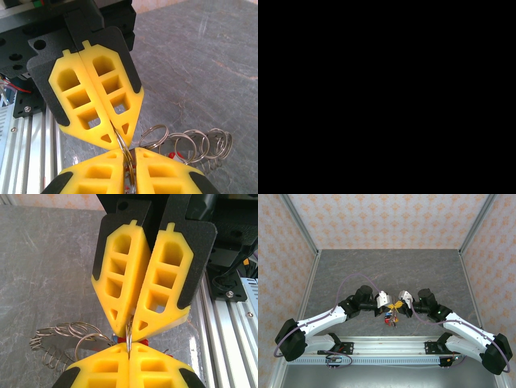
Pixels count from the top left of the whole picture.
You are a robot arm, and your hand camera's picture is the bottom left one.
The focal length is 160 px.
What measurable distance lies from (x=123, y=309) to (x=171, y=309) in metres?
0.025

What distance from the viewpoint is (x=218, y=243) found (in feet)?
0.344

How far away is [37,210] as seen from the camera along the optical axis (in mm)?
580

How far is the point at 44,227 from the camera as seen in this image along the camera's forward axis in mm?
505

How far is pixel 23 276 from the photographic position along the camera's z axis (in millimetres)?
372

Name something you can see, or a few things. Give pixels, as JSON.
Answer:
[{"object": "keyring", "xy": [129, 334]}]

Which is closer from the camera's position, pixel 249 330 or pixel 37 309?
pixel 249 330

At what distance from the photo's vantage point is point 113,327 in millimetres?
91

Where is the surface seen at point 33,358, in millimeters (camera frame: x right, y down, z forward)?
(-154, 110, 259)

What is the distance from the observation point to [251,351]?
10.27 inches

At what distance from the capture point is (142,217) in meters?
0.082

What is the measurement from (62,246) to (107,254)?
40.4 centimetres

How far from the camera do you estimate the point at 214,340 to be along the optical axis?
274mm

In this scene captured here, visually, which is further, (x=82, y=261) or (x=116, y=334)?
(x=82, y=261)

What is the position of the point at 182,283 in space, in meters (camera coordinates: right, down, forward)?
(0.025, -0.004, 0.073)

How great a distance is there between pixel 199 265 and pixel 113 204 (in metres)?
0.069

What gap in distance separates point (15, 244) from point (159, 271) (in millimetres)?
517
